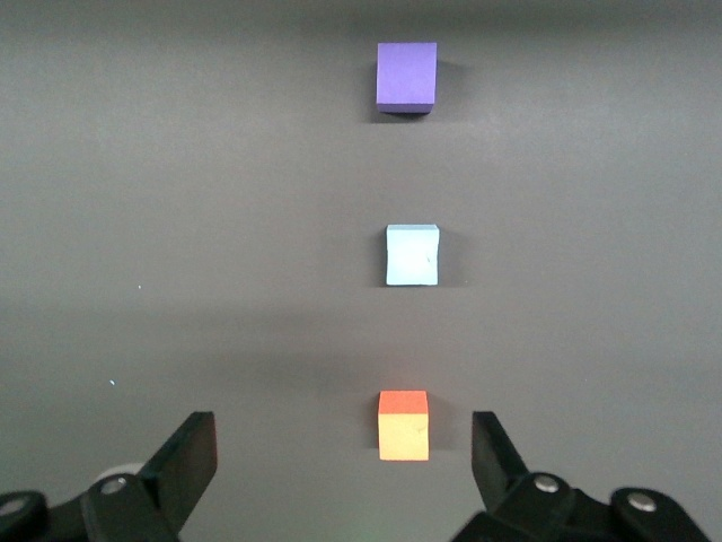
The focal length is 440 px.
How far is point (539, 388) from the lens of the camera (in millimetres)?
562

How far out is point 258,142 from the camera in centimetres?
53.2

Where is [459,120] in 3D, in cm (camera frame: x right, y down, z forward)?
(11.2, -17.8, 51.0)

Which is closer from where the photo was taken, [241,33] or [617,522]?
[617,522]

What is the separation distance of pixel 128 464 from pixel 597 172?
0.747 meters

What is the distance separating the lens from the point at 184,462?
0.126 meters

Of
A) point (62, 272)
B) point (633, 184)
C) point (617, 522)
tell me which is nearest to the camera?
point (617, 522)

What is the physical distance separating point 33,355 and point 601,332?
77.0 cm

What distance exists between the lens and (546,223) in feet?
1.717

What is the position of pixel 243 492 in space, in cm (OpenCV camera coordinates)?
(-17.5, 31.8, 62.7)

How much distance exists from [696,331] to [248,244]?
568mm

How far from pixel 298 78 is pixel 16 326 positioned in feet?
1.702

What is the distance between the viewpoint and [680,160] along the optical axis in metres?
0.499

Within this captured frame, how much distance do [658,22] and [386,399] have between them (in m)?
0.534

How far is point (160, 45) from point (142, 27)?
0.029m

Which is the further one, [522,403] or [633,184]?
[522,403]

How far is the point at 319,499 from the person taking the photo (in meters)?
0.619

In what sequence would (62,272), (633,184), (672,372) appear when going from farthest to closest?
1. (62,272)
2. (672,372)
3. (633,184)

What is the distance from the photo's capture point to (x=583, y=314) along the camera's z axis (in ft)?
1.772

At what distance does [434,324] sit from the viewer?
0.558m

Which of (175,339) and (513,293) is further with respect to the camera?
(175,339)

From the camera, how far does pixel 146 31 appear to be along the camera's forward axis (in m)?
0.518

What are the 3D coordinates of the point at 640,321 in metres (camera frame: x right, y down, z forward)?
(0.342, 0.060, 0.536)
